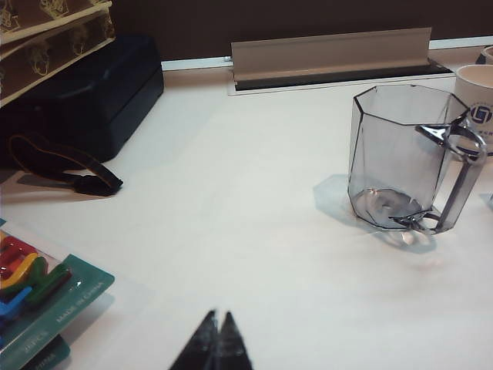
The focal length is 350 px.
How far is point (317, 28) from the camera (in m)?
0.656
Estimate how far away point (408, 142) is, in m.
0.241
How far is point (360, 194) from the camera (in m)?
0.297
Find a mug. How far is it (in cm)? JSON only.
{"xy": [406, 126], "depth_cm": 23.5}
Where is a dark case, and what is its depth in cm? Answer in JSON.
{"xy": [88, 109], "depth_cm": 37.6}
